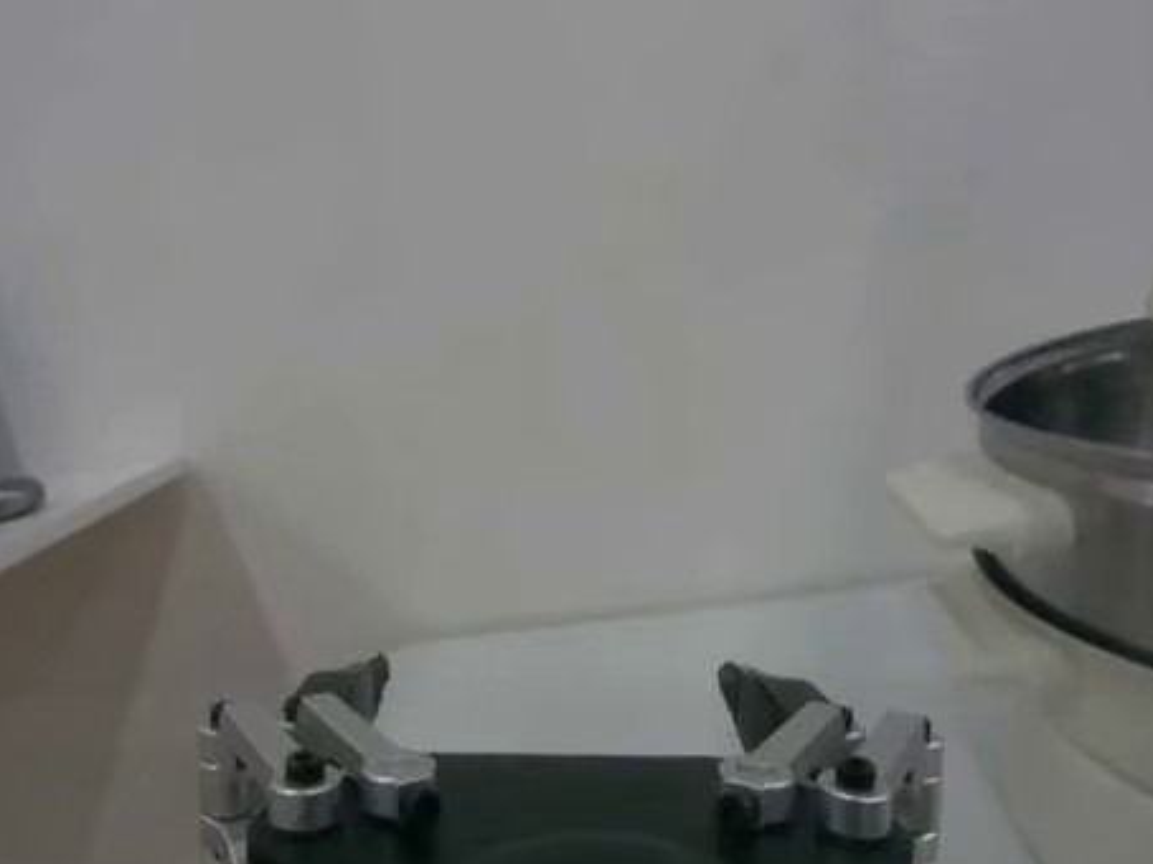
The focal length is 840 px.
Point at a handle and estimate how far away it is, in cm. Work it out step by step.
Location: (973, 504)
Edge pixels: (891, 490), (1069, 517)
Apparent span = √((1069 - 891)² + (517 - 490)²) = 180 px
Actual span ≈ 7.0 cm
Depth = focal length × actual span / apparent span = 840 × 7.0 / 180 = 32.7 cm
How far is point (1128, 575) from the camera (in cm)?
27.8
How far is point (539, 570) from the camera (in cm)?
75.5
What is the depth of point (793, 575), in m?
0.72
